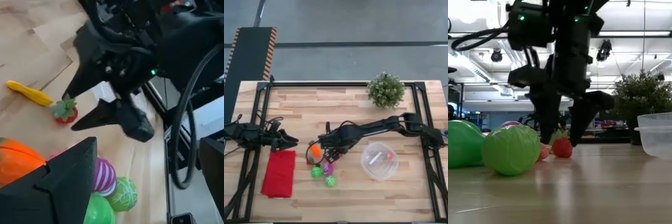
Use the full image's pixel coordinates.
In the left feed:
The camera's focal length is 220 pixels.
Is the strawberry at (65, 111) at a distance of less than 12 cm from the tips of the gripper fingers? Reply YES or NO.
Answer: NO
